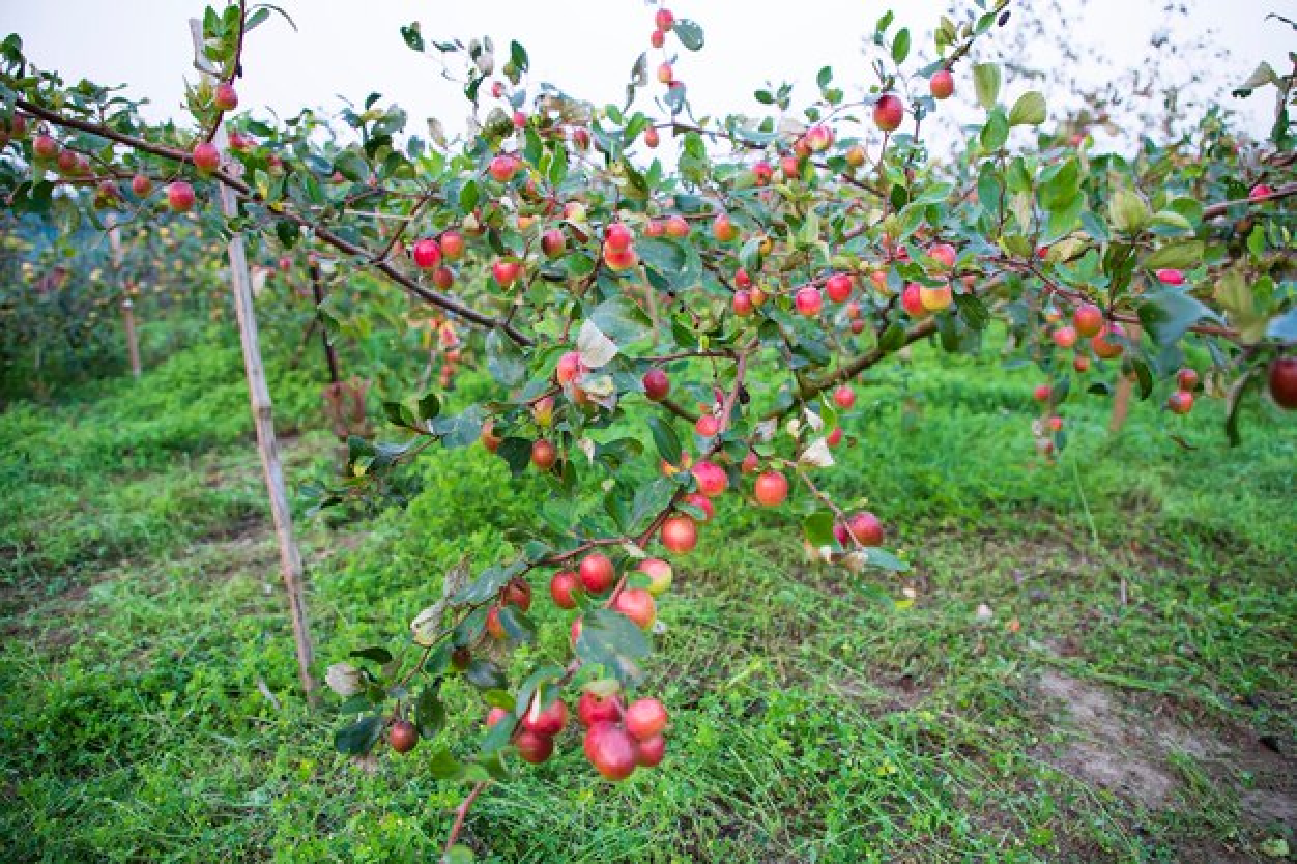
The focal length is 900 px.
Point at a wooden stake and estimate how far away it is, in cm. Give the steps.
Position in the image: (264, 411)
Edge pixels: (195, 19), (313, 697)
Apparent size = √((313 - 195)² + (697 - 19)²) = 688 px
True size ≈ 136.9 cm
Distance = focal length · true size / apparent size = 900 · 136.9 / 688 = 179.1 cm
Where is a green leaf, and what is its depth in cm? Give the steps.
Position in the image: (1171, 315)
Edge pixels: (1140, 320), (1211, 309)
Apparent size = √((1211 - 1140)² + (320 - 309)²) = 72 px
True size ≈ 7.0 cm
Distance = focal length · true size / apparent size = 900 · 7.0 / 72 = 87.5 cm
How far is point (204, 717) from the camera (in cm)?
184.7
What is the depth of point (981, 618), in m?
2.197
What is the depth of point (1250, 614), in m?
2.206
